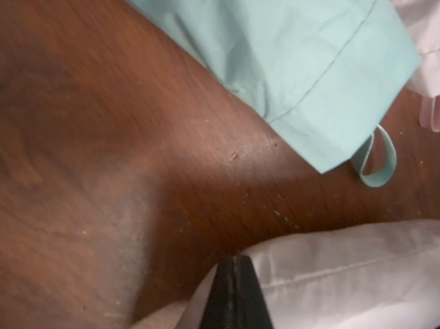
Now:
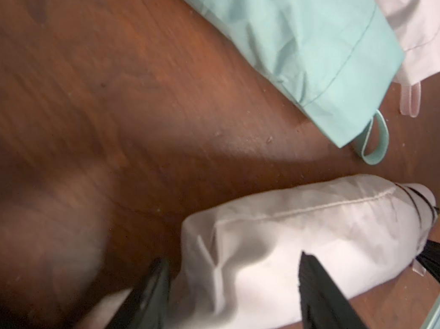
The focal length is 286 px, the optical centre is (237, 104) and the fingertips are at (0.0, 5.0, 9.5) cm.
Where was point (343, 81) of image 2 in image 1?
[322, 94]
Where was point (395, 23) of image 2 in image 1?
[411, 17]
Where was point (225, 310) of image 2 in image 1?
out of view
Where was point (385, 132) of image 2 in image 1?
[392, 150]
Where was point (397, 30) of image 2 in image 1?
[414, 26]
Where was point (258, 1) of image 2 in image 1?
out of view
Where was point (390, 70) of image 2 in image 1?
[396, 81]
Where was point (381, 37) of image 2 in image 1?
[384, 37]
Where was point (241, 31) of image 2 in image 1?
[172, 25]
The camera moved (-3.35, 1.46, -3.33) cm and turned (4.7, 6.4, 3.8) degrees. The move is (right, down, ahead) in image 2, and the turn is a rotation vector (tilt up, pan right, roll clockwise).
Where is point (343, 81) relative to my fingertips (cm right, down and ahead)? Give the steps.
In image 1: (322, 94)
Lens distortion: small
Corrected for the turn = (322, 94) rotated by (-4.7, -6.4, -3.8) degrees = (288, 113)
Parallax in x = 288 - 343 = -55 px
Pixels from centre = 288 - 237 = 51 px
Depth = (focal length · move right - pixels from centre · move ahead) / parallax = (286 · (-3.35) - 51 · (-3.33)) / (-55) = (-958.1 - (-169.83)) / (-55) = -788.27 / (-55) = 14.3 cm
Right of the camera = (x - centre x) · depth / focal length = (343 - 237) · 14.3 / 286 = 5.3 cm
Down from the camera = (y - centre y) · depth / focal length = (81 - 104) · 14.3 / 286 = -1.2 cm
From the fingertips = (right, down, depth) - fingertips = (5.3, -1.2, 14.3) - (0.0, 5.0, 9.5) = (5.3, -6.2, 4.8) cm
Between the fingers? no
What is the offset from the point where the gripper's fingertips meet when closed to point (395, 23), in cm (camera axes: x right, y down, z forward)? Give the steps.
In image 1: (411, 17)
Lens distortion: small
Corrected for the turn = (411, 17) rotated by (-4.7, -6.4, -3.8) degrees = (362, 37)
Parallax in x = 362 - 395 = -33 px
Pixels from centre = 362 - 237 = 125 px
Depth = (focal length · move right - pixels from centre · move ahead) / parallax = (286 · (-3.35) - 125 · (-3.33)) / (-33) = (-958.1 - (-416.25)) / (-33) = -541.85 / (-33) = 16.4 cm
Right of the camera ≈ 9.1 cm
Down from the camera ≈ -4.3 cm
From the fingertips = (right, down, depth) - fingertips = (9.1, -4.3, 16.4) - (0.0, 5.0, 9.5) = (9.1, -9.3, 6.9) cm
Between the fingers? no
